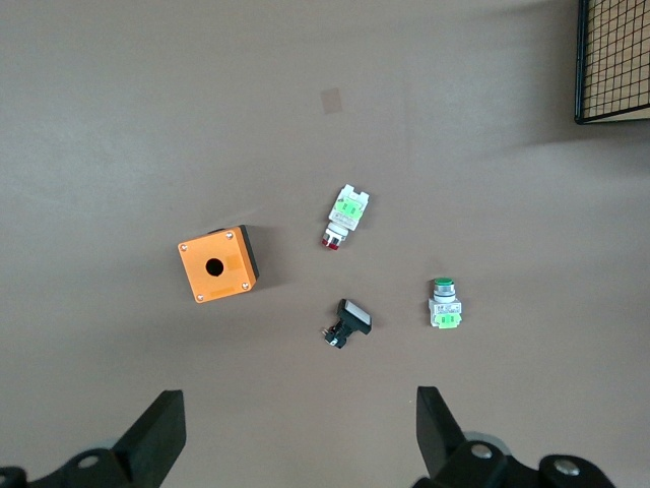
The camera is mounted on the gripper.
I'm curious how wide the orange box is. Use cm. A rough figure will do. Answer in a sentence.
A gripper closing on the orange box needs an opening of about 8cm.
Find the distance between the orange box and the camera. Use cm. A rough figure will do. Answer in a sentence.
The distance from the camera to the orange box comes out to 48cm.
